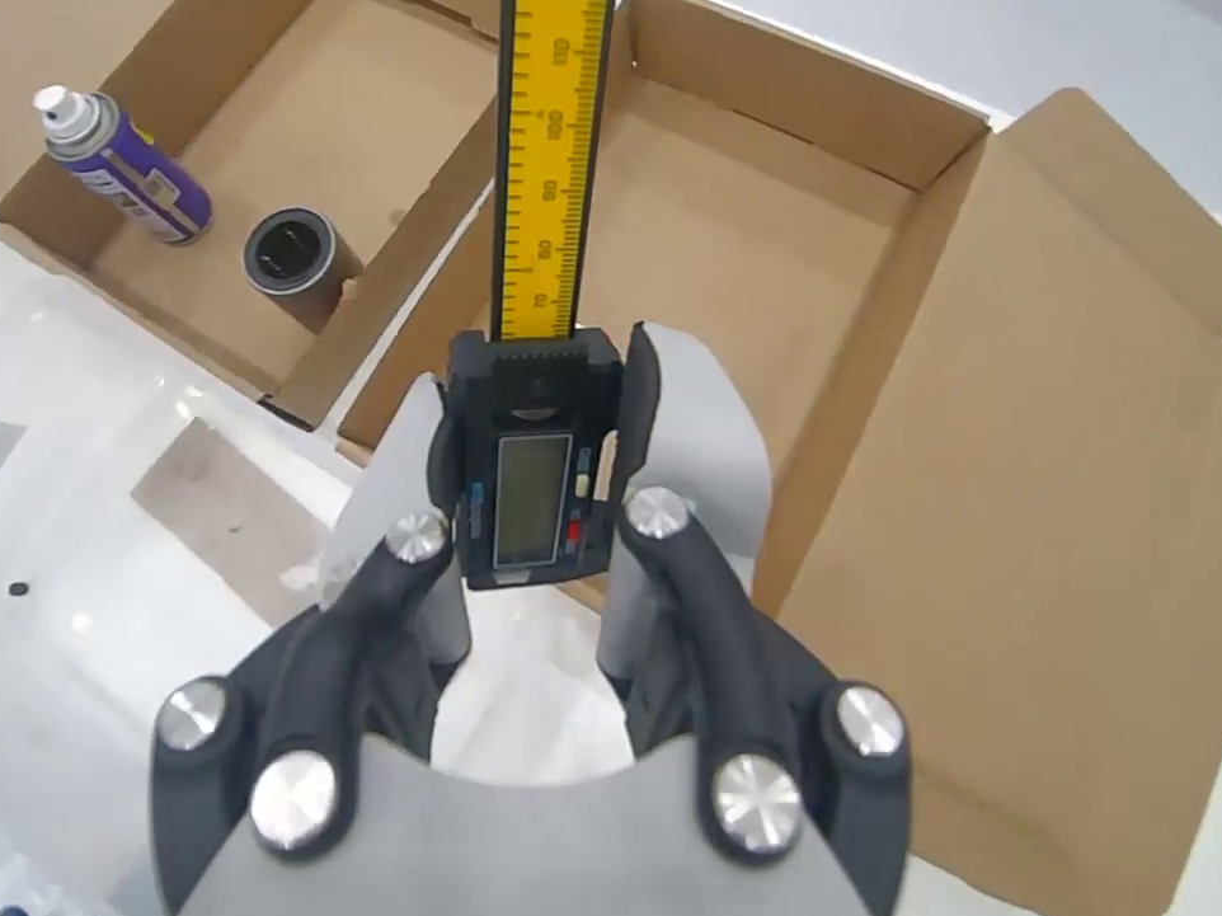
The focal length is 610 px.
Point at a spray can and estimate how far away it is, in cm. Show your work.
Position in the image: (126, 172)
Opposite edges: (43, 89), (195, 241)
Apparent size = √((195 − 43)² + (241 − 89)²) = 215 px
Physical size ≈ 11.3 cm
Distance = focal length × physical size ÷ apparent size = 610 × 11.3 ÷ 215 = 32.1 cm
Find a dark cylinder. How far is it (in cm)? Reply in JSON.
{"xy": [294, 252], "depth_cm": 32.6}
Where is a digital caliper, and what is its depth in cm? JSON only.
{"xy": [549, 64], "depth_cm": 8.8}
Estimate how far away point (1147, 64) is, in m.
1.351
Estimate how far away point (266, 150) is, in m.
0.405
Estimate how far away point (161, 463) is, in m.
0.352
